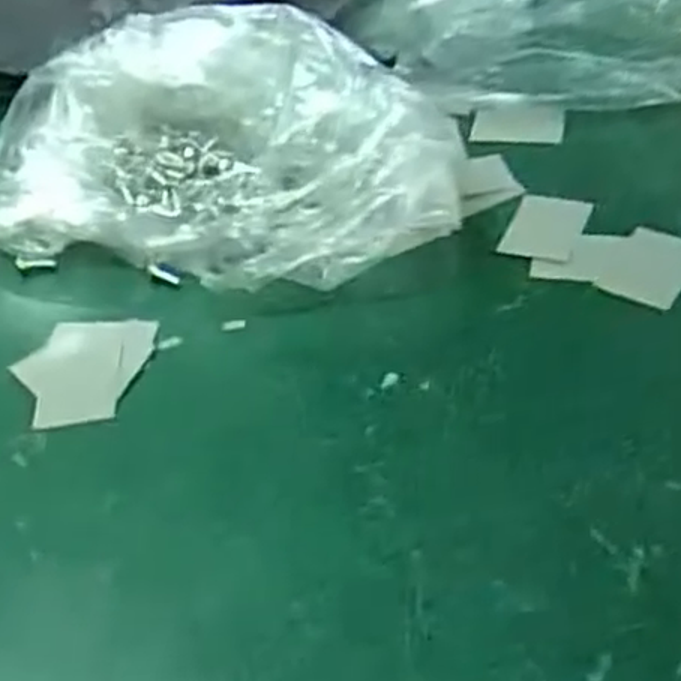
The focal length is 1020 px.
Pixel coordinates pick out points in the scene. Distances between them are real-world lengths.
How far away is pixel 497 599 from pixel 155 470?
0.092m

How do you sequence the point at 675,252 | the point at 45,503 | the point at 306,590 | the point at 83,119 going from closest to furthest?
the point at 306,590 < the point at 45,503 < the point at 675,252 < the point at 83,119

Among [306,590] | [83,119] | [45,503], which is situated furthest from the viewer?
[83,119]

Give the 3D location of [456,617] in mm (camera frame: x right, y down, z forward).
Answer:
(24, 57, 216)

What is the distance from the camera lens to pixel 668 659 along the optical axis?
205 millimetres

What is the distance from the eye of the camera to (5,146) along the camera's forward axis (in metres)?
0.360

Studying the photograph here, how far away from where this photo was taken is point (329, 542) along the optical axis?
238mm

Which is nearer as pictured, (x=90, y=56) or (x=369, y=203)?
(x=369, y=203)

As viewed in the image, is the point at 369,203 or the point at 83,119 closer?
the point at 369,203

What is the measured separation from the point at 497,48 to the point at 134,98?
0.418 feet

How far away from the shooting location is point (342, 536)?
23.8 cm

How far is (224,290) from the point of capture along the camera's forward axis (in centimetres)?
30.5

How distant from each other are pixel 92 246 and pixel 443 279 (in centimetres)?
11.2

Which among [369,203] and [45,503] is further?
[369,203]

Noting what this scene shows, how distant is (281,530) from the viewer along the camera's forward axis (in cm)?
24.3

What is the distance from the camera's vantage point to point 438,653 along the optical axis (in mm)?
211

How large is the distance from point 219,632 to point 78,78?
205 millimetres

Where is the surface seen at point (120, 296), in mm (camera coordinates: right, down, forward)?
(-68, -14, 319)

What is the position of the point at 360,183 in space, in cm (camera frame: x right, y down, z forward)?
(0.6, -4.6, 30.1)

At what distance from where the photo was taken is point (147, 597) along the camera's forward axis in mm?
233

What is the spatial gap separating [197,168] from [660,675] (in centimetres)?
21.1

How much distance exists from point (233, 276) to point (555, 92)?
142mm

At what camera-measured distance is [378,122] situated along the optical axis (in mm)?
308
